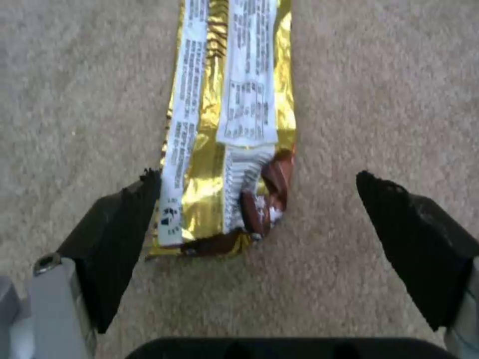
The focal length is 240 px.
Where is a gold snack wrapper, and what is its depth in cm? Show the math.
Location: (227, 162)
Edge pixels: (168, 121), (295, 138)
Size in pixels = sqrt((295 - 168)^2 + (138 - 121)^2) = 128 px
Real size: about 6.9 cm
Distance = focal length * real size / size in pixels = 240 * 6.9 / 128 = 12.9 cm
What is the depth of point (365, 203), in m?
0.116
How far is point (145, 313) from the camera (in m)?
0.114
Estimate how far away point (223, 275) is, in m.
0.123
